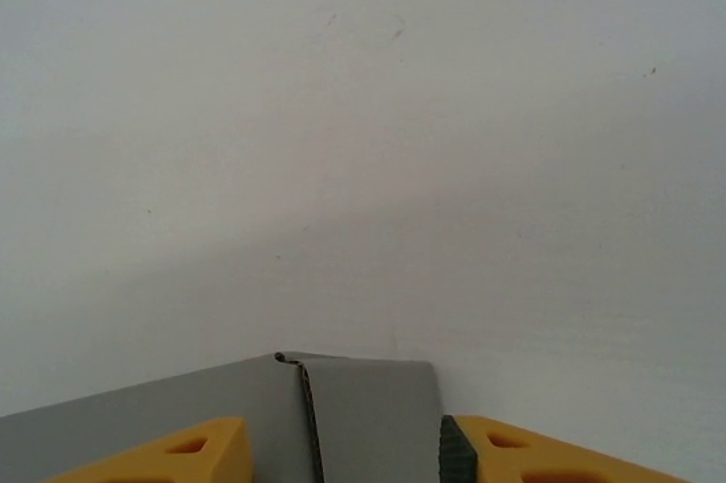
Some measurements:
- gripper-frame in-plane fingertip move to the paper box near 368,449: 3mm to the right, 28mm down
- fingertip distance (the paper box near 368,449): 37mm
